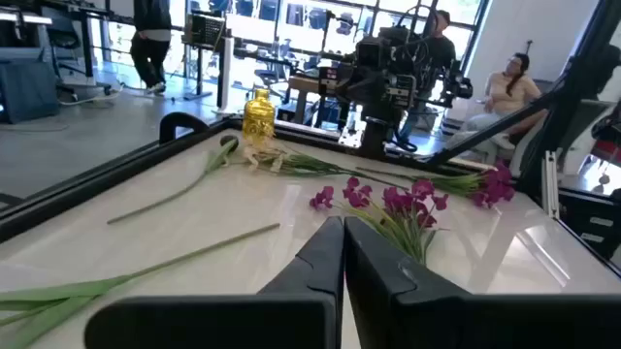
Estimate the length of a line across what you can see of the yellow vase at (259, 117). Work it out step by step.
True size ≈ 6.3 cm
Edge pixels: (244, 117), (274, 118)
Size in the image = √((274 - 244)² + (118 - 117)²) = 30 px
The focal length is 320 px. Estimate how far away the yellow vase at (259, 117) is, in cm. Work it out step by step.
Distance = focal length · true size / size in the image = 320 · 6.3 / 30 = 67.2 cm
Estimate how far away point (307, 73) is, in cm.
216.9
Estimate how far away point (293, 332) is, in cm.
3.6
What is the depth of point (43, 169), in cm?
206.0
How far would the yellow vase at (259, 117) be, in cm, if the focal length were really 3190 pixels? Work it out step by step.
Distance = focal length · true size / size in the image = 3190 · 6.3 / 30 = 669.9 cm
